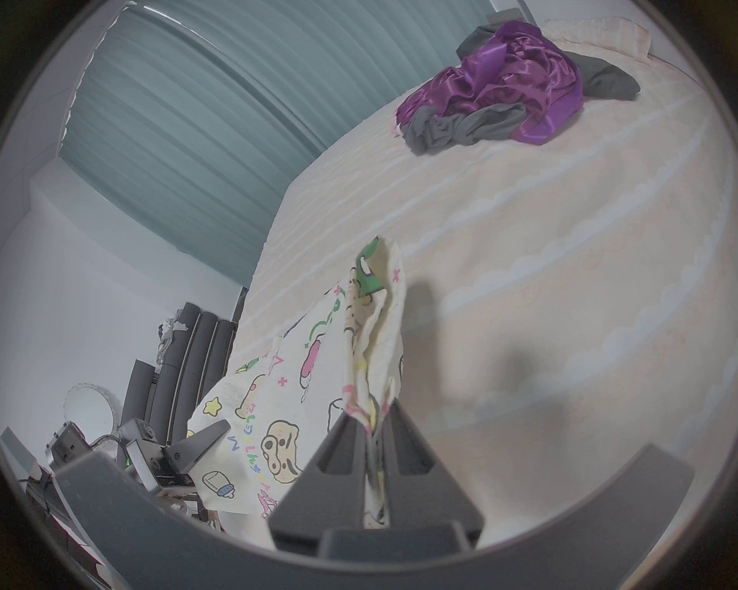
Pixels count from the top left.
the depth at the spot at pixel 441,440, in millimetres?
Somewhere near 101 mm.

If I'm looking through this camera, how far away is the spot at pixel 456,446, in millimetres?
Estimated at 94 mm.

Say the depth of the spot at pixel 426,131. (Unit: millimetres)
Maybe 225 mm.

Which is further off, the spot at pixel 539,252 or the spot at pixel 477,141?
The spot at pixel 477,141 is more distant.

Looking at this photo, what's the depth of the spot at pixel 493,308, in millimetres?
Its depth is about 122 mm.

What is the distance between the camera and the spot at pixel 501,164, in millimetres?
169 mm, roughly.

